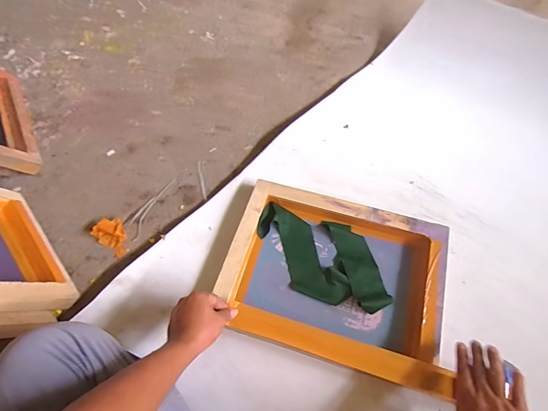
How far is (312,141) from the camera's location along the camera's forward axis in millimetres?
858

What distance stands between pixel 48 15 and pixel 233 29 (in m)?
0.589

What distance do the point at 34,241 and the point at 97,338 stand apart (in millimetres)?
330

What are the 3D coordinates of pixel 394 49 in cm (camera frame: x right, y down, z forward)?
(34.8, -45.1, 100.3)

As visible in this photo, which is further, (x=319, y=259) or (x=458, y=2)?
(x=458, y=2)

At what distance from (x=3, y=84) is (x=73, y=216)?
0.427 meters

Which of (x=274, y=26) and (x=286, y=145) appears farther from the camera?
(x=274, y=26)

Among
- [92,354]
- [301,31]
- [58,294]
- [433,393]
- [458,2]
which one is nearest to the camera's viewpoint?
[92,354]

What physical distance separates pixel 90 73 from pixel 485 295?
1.134m

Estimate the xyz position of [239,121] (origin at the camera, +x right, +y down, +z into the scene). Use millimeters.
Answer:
(-92, -221, 914)

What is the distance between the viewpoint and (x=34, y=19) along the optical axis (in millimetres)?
1102

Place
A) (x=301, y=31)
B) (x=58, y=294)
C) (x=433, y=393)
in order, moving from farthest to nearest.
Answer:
(x=301, y=31)
(x=58, y=294)
(x=433, y=393)

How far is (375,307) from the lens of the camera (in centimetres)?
65.9

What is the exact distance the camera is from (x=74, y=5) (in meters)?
1.121

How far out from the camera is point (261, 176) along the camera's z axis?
0.802 m

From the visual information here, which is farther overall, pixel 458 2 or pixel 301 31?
pixel 301 31

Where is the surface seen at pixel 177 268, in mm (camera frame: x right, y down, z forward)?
(-199, 130, 717)

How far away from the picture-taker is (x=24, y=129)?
0.864m

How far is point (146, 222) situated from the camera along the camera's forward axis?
2.555 feet

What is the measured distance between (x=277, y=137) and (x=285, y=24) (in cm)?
47.6

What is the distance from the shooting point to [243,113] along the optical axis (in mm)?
928

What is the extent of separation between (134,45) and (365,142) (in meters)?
0.758

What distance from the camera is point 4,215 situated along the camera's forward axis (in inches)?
29.44
